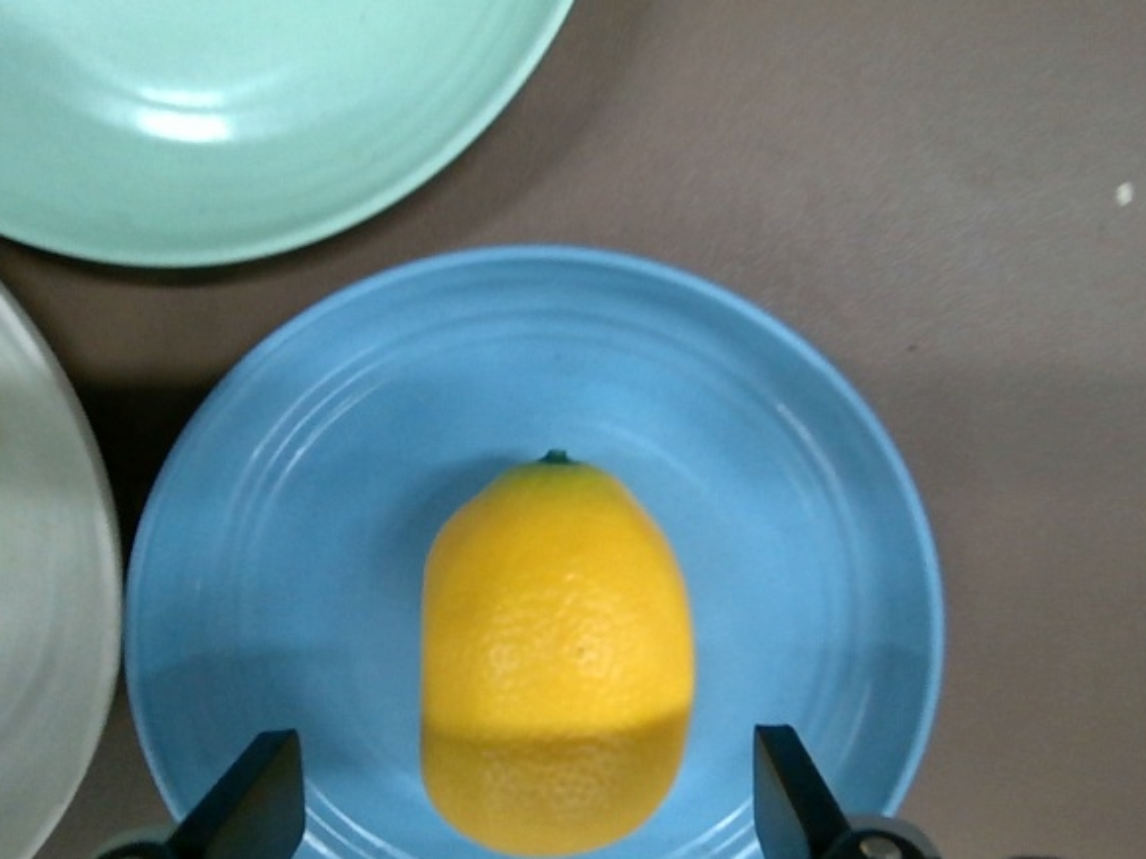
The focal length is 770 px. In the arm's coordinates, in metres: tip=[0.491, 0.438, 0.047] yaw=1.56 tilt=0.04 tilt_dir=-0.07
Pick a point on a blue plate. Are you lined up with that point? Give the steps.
Blue plate: pixel (812, 580)
Spot straight below the gripper: (528, 741)
Offset right in the picture ≈ 0.072 m
Offset up in the picture ≈ 0.023 m
Picture right, in the arm's axes = (cos(yaw), sin(yaw)) = (cos(1.56), sin(1.56)) = (0.011, 1.000)
Picture up, in the arm's axes = (-sin(yaw), cos(yaw)) = (-1.000, 0.011)
Move = offset right × picture right + offset up × picture up = 0.072 × (0.011, 1.000) + 0.023 × (-1.000, 0.011) = (-0.022, 0.072) m
Goal = tip + move = (0.491, 0.438) + (-0.022, 0.072) = (0.469, 0.510) m
Distance to move = √((-0.022)² + 0.072²) = 0.075 m
Lined up (within 0.02 m)? 0.075 ≥ 0.02, so no
